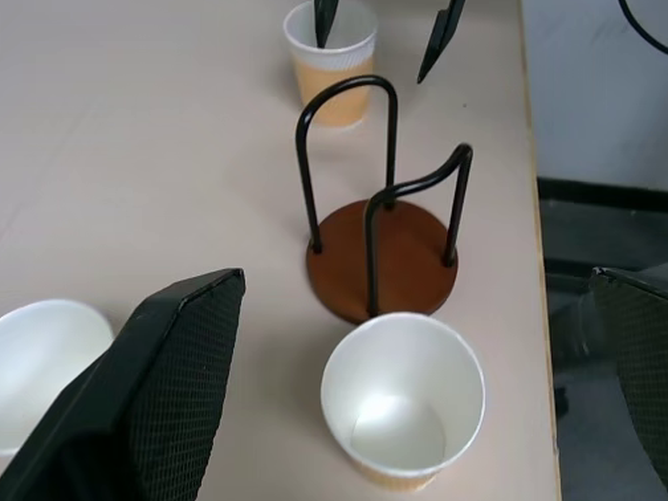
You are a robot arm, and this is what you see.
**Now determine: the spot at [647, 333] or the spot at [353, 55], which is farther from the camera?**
The spot at [353, 55].

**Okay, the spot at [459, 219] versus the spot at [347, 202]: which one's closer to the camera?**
The spot at [459, 219].

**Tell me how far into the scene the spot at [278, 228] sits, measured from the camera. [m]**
Roughly 0.39m.

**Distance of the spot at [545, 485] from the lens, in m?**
Roughly 0.28m.

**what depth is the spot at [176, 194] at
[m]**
Roughly 0.41m.

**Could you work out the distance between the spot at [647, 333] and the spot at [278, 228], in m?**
Roughly 0.32m.

